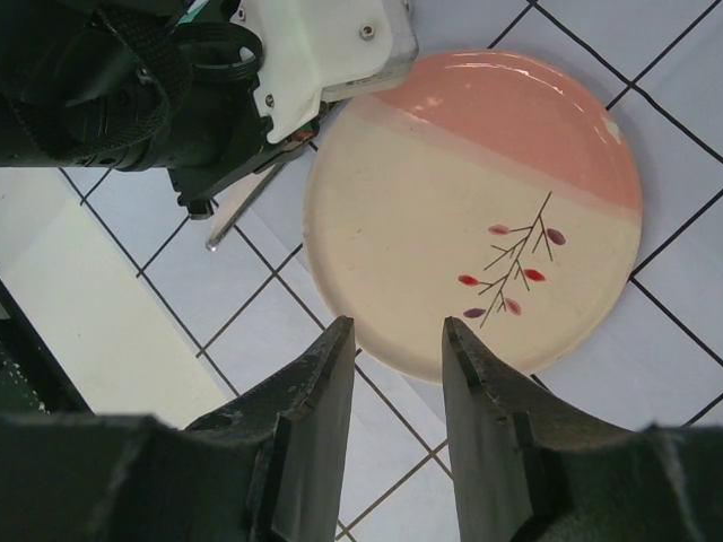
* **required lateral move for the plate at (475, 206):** Right.
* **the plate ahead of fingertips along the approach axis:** 144 mm.
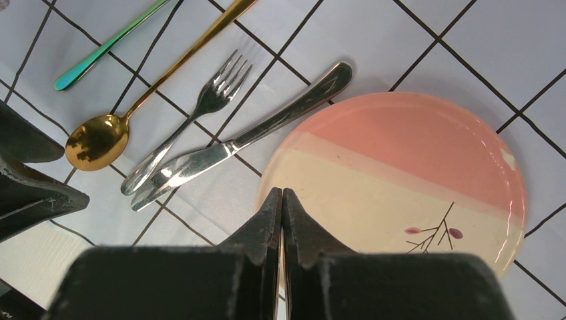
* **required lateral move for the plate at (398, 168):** Right.
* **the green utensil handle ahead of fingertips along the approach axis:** 124 mm.
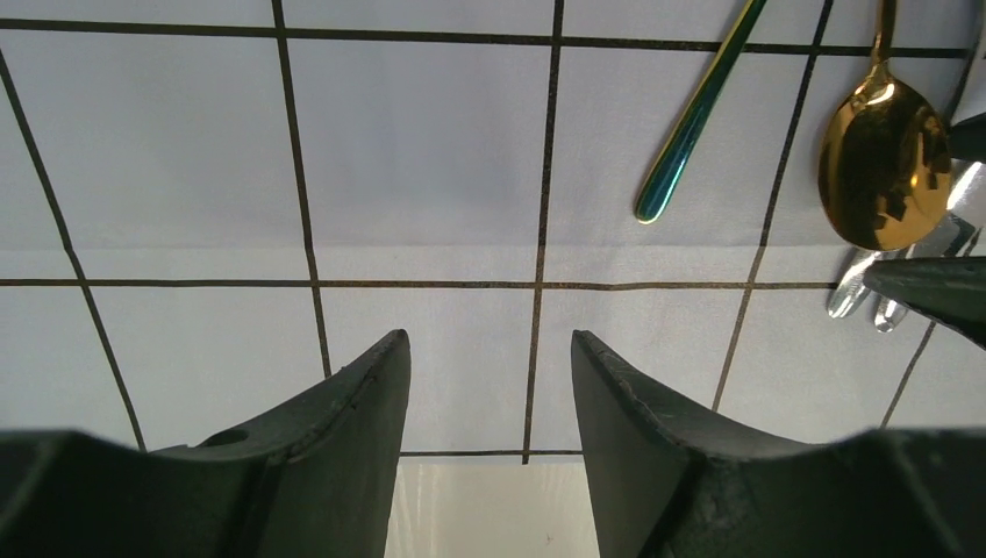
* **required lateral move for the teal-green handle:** Right.
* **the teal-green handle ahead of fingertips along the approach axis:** 55 mm.
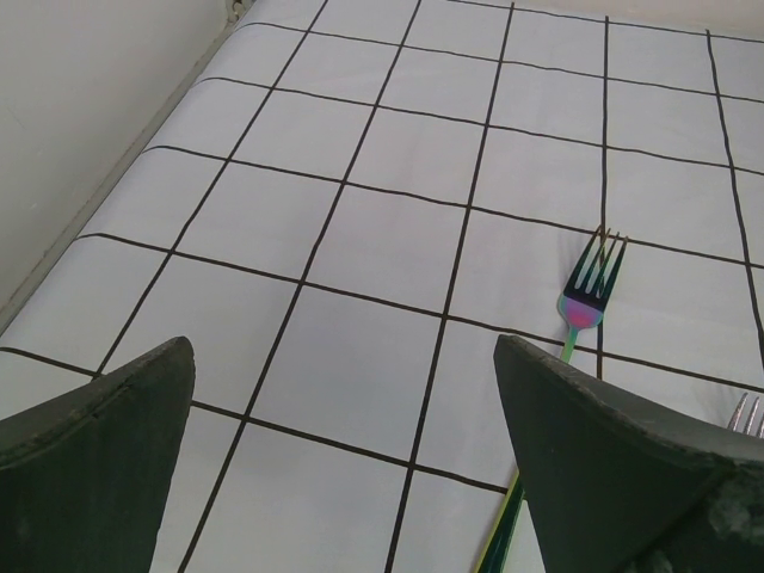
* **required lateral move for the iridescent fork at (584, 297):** Right.
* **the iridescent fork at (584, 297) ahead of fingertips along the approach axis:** 91 mm.
